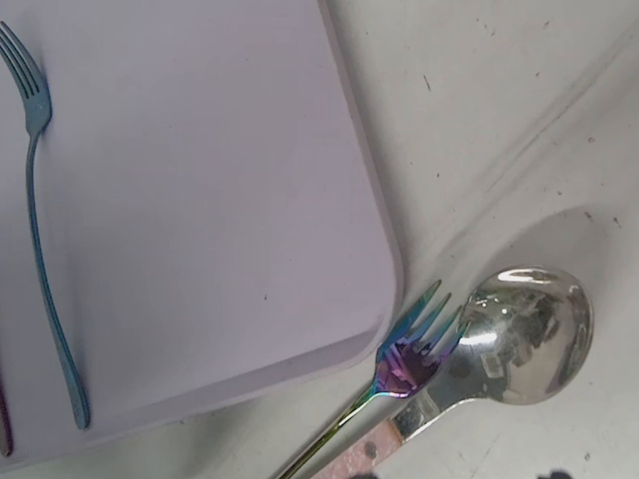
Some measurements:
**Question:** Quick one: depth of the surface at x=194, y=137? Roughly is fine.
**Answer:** 28 centimetres

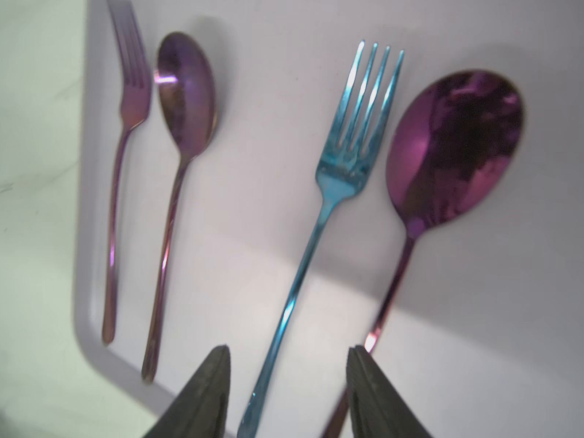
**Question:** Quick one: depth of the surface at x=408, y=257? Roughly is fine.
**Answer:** 11 centimetres

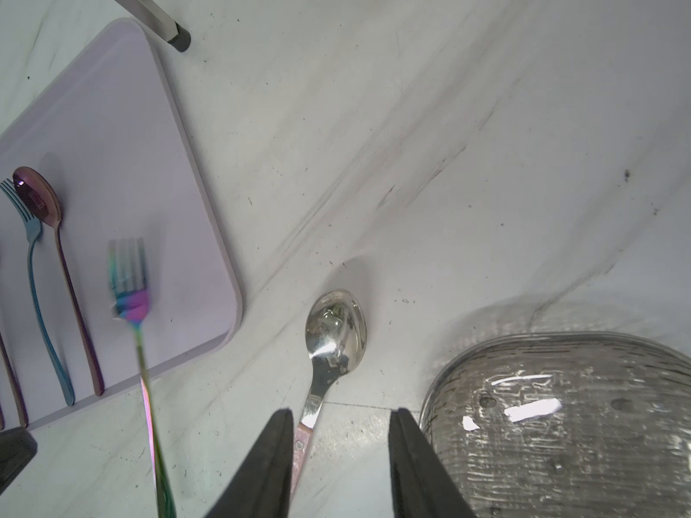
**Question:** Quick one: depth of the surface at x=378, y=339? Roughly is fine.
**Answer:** 19 centimetres

